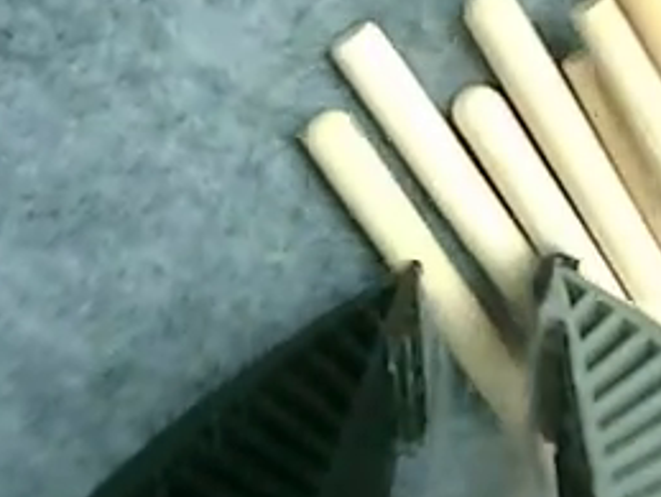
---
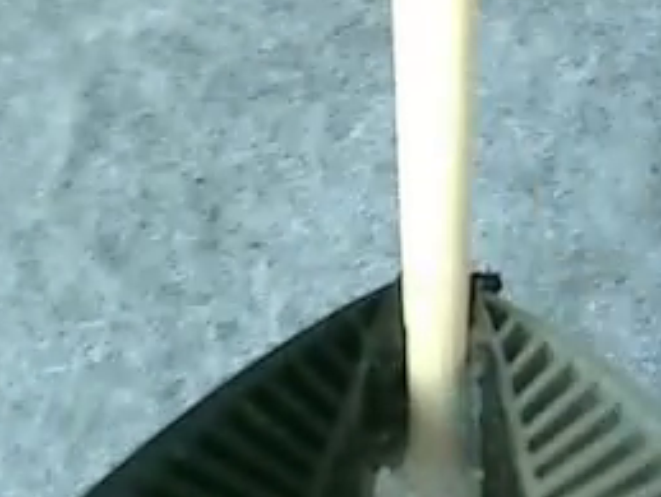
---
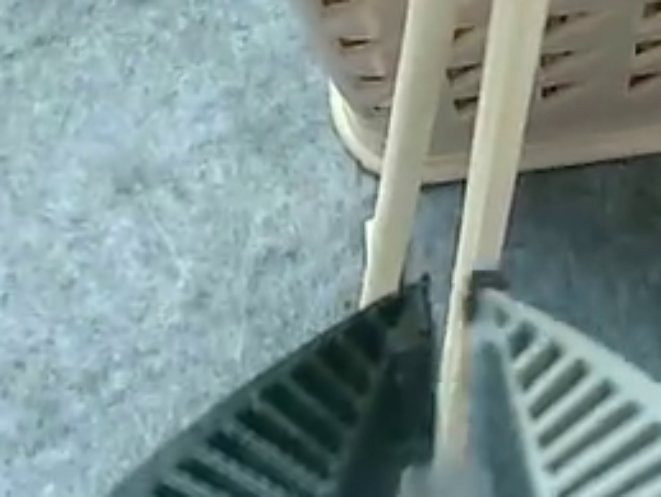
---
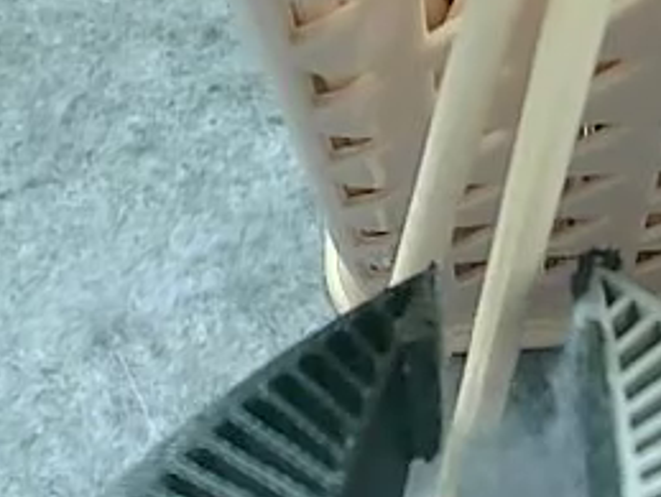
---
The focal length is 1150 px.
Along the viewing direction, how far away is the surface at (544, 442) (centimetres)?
Close to 21.6 centimetres.
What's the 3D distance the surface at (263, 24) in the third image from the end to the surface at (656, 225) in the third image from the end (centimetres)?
My estimate is 6.9 centimetres.
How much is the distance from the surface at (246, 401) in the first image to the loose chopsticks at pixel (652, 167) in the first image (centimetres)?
About 4.7 centimetres.
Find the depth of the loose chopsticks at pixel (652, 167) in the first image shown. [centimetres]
Around 11.7 centimetres.
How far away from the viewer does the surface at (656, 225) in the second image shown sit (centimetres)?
17.9 centimetres or so.
